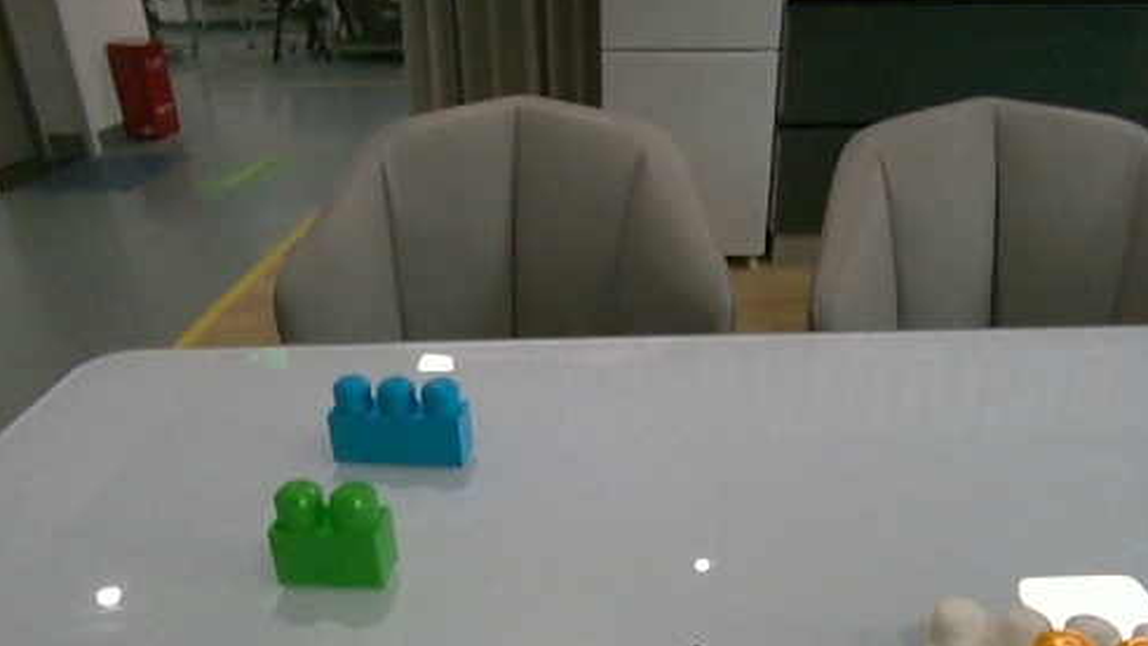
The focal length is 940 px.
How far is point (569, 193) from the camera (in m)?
1.035
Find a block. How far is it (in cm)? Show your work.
Position in the image: (390, 426)
Edge pixels: (327, 417), (470, 424)
Size in the image = √((470 - 327)² + (424 - 417)²) = 143 px
True size ≈ 10.2 cm
Distance = focal length · true size / size in the image = 940 · 10.2 / 143 = 67.0 cm
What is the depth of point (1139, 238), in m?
1.010
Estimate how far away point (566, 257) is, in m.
1.047
